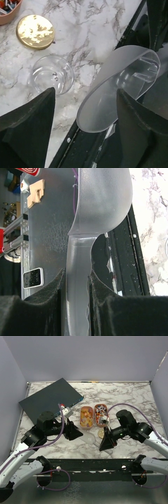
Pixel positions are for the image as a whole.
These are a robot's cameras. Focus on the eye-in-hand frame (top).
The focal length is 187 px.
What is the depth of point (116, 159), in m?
0.422
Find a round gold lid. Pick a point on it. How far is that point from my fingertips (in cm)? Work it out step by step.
Where the fingertips would meet: pixel (85, 92), depth: about 14.9 cm
Round gold lid: pixel (35, 31), depth: about 41.8 cm
Forward = object depth - fingertip depth = 41.8 - 14.9 = 26.9 cm
Right of the fingertips: about -12.5 cm
Down from the fingertips: about -10.3 cm
Total distance = sqrt(forward^2 + right^2 + down^2) = sqrt(26.9^2 + (-12.5)^2 + (-10.3)^2) = 31.4 cm
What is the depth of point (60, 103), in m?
0.406
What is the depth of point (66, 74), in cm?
43.2
